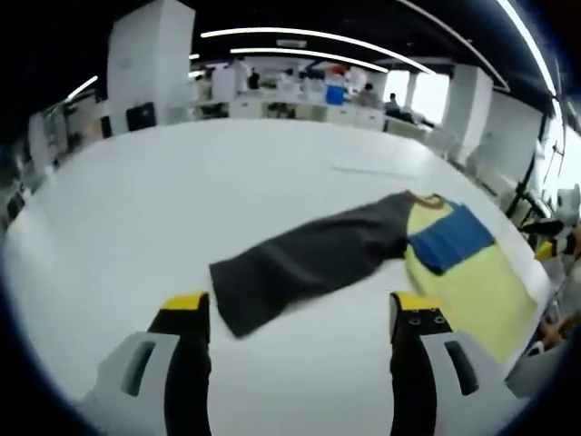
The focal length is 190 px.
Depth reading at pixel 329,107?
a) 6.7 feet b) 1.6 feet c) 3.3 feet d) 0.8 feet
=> a)
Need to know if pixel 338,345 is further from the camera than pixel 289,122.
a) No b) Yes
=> a)
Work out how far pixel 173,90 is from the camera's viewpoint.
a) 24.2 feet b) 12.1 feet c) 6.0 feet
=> c)
